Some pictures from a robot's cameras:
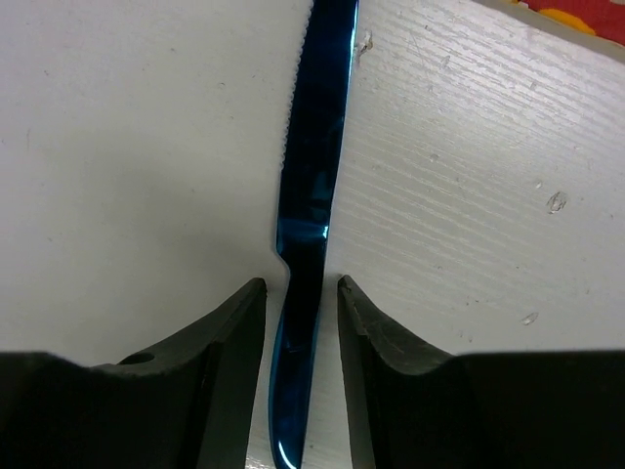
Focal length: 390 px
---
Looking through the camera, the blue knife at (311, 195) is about 0.142 meters away.
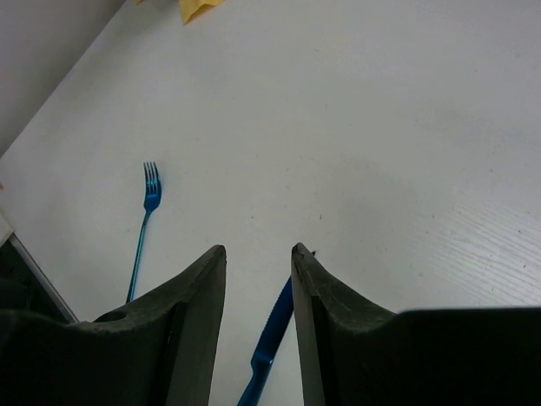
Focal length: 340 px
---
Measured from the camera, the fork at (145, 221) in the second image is 0.404 meters away.
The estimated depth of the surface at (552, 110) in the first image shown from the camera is 0.132 meters.
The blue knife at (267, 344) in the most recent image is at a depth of 0.306 meters.
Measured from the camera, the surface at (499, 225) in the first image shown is 0.141 meters away.
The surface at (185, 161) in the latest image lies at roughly 0.415 meters from the camera.
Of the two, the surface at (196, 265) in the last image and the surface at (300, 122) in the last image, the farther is the surface at (300, 122) in the last image.
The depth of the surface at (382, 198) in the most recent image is 0.314 meters.
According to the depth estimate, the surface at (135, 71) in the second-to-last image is 0.136 meters from the camera.
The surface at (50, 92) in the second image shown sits 0.598 meters from the camera.
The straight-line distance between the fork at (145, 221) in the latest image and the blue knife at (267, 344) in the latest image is 0.204 meters.
